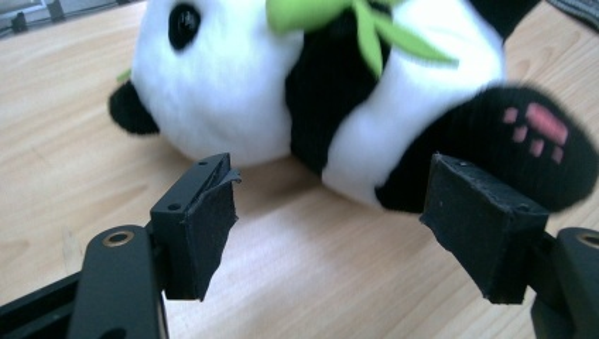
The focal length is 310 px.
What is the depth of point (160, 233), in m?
0.07
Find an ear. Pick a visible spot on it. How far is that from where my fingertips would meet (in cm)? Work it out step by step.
Where the fingertips would meet: at (325, 190), depth ≈ 11.4 cm
Ear: at (130, 115), depth ≈ 17.4 cm
Forward = object depth − fingertip depth = 17.4 − 11.4 = 6.0 cm
Right of the fingertips ≈ -10.6 cm
Down from the fingertips ≈ -3.9 cm
Total distance = √(forward² + right² + down²) = √(6.0² + (-10.6)² + (-3.9)²) = 12.8 cm
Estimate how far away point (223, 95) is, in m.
0.15
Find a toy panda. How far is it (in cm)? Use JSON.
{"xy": [247, 91], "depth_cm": 14.4}
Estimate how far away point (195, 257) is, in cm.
7.1
